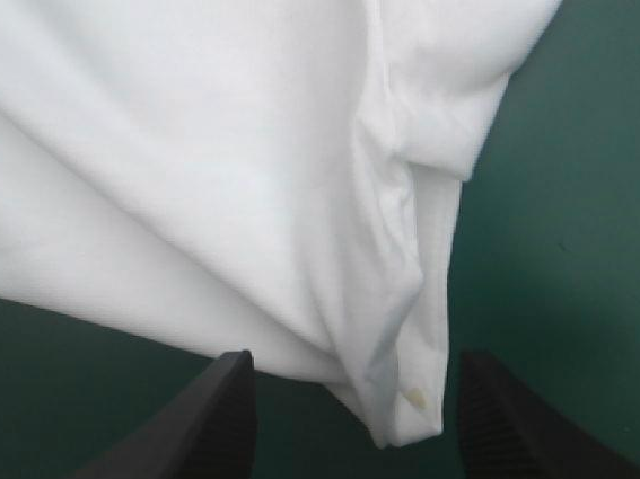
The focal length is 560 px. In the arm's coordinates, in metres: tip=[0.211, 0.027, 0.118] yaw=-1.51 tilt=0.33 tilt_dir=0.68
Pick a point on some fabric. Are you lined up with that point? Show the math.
Fabric: at (219, 175)
Spot straight below the gripper: (361, 371)
Error right in the image ≈ -0.048 m
Error up in the image ≈ 0.047 m
Image right, in the arm's axes = (cos(yaw), sin(yaw)) = (cos(-1.51), sin(-1.51)) = (0.061, -0.998)
Image up, in the arm's axes = (-sin(yaw), cos(yaw)) = (0.998, 0.061)
Move = error right × image right + error up × image up = -0.048 × (0.061, -0.998) + 0.047 × (0.998, 0.061) = (0.044, 0.051) m
New position = tip + move = (0.211, 0.027) + (0.044, 0.051) = (0.255, 0.078) m
Length of the move = √(0.044² + 0.051²) = 0.067 m
Lined up (within 0.02 m)? 0.067 ≥ 0.02, so no
